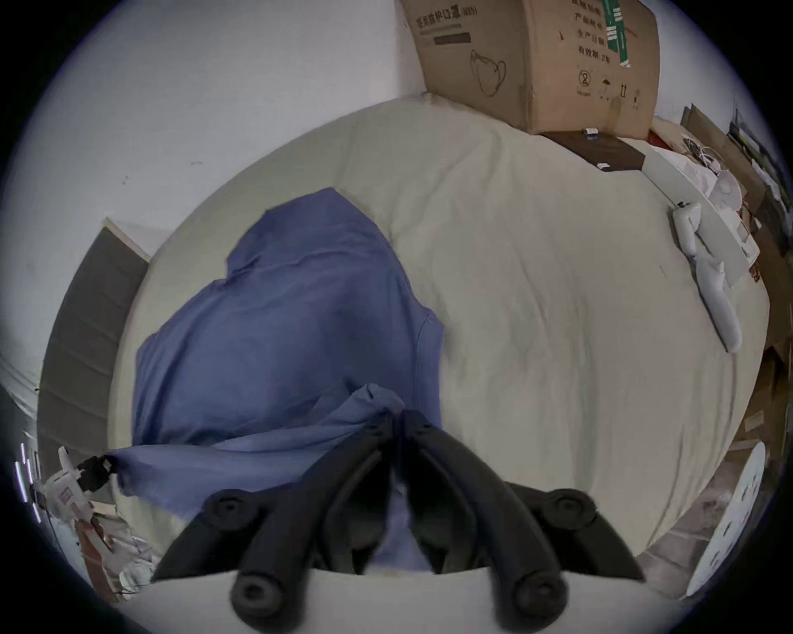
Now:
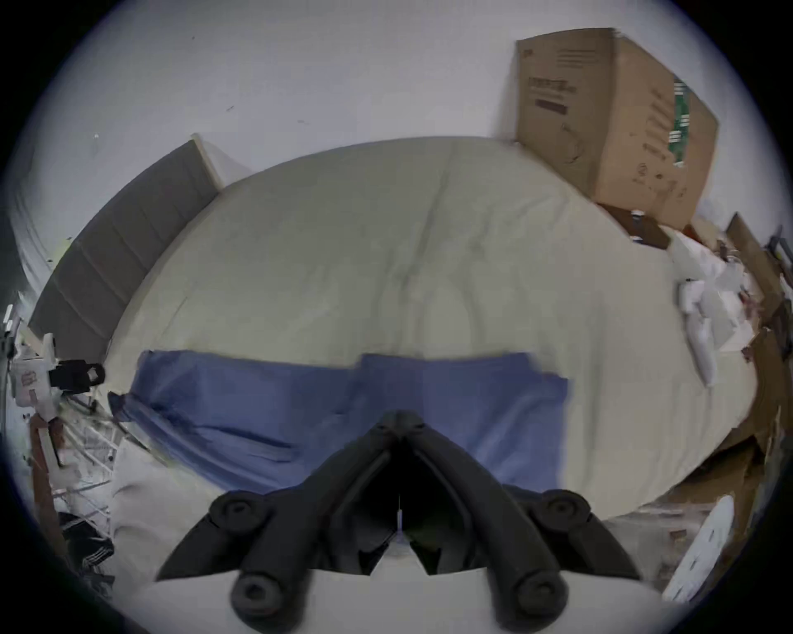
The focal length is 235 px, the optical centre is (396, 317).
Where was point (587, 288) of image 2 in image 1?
[558, 276]
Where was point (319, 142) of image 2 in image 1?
[220, 175]
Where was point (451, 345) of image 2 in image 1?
hidden
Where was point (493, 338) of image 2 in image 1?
hidden
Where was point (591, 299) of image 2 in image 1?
[568, 295]
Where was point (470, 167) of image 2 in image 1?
[371, 143]
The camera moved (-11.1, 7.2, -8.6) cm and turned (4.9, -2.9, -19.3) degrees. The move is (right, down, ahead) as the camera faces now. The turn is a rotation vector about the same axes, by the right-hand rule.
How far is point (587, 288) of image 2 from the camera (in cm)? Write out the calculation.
Match in image 1: (558, 276)
Lens distortion: too large to triangulate
Depth: about 26.1 cm
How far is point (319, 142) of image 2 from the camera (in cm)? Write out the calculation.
Match in image 1: (220, 175)
Lens distortion: too large to triangulate
Depth: about 82.4 cm
